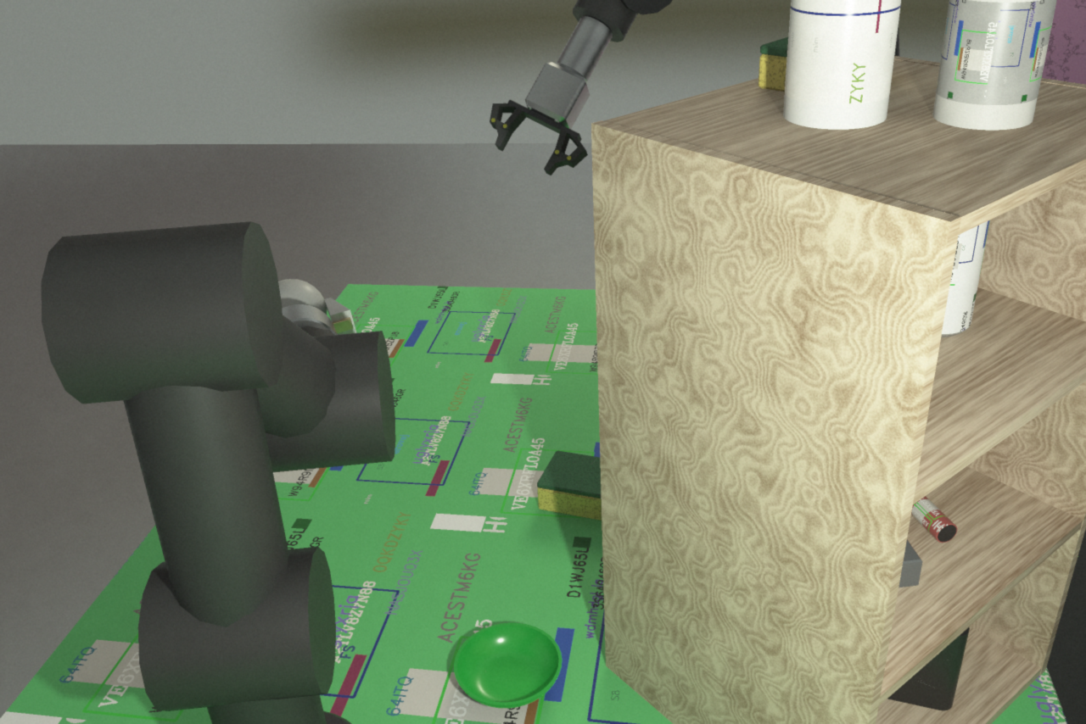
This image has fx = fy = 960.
### the surface at 672,235 or the bowl @ 507,665 nearer to camera
Checking the surface at 672,235 against the bowl @ 507,665, the one with less depth is the surface at 672,235.

### Which is further into the scene, the surface at 389,154 or the surface at 640,584?
As for the surface at 389,154 and the surface at 640,584, the farther away is the surface at 389,154.

### Is the distance from the camera to the surface at 847,262 smaller than the distance from the camera to the surface at 674,169?
yes

### Which object has the greater depth, the surface at 734,550 or the surface at 844,64?
For the surface at 734,550 versus the surface at 844,64, the deeper object is the surface at 734,550.

